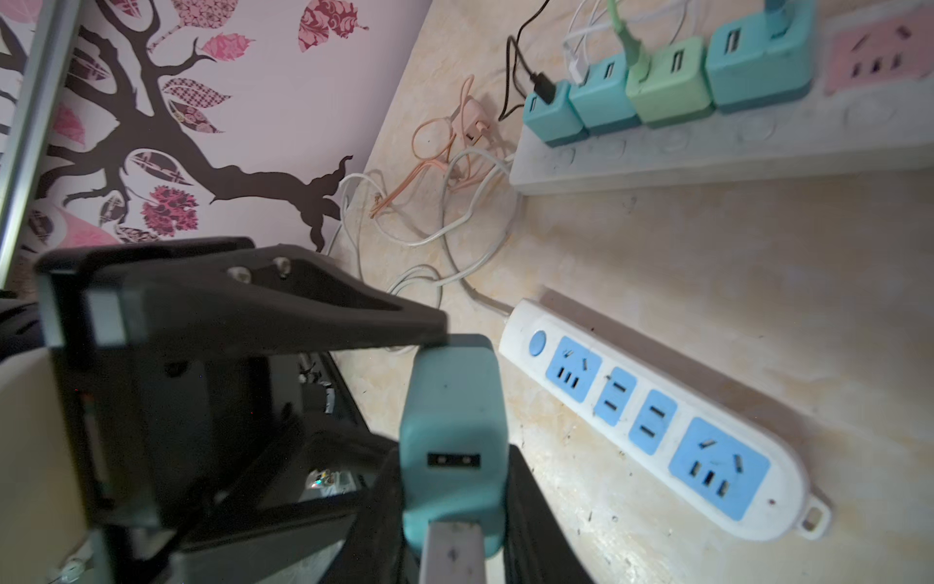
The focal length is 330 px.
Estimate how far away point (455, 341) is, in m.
0.105
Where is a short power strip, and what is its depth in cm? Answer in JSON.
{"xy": [731, 467], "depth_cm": 16.8}
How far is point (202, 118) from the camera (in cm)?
57.2
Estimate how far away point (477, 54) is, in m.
0.487
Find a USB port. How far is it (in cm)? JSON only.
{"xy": [734, 33], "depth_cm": 17.5}
